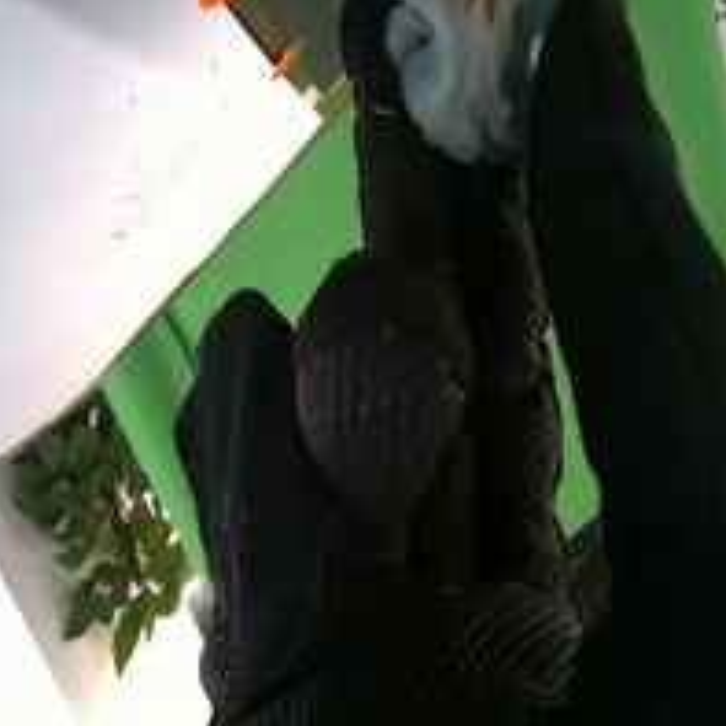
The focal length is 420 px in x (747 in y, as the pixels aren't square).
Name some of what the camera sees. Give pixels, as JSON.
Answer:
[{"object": "pale flower", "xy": [458, 90]}]

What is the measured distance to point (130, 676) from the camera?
2809 mm

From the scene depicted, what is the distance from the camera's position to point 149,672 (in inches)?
114.73

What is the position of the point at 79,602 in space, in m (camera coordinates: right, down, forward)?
(-1.724, 0.818, 2.604)

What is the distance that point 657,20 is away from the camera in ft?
3.76

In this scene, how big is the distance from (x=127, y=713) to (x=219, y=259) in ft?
7.51

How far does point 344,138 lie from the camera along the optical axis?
1.26 meters

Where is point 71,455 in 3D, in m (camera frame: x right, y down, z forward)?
(-1.721, 0.305, 2.524)

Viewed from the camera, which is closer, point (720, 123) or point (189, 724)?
point (720, 123)

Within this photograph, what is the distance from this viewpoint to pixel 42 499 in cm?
250.3

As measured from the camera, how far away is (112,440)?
8.710 ft

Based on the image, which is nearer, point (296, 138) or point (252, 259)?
point (296, 138)

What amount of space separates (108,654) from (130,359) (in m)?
1.95

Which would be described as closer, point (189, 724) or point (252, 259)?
point (252, 259)

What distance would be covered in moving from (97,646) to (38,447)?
2.558 feet

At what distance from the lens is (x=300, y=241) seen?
130.5cm

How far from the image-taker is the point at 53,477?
2.54 m

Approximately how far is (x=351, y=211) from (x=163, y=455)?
74.9cm
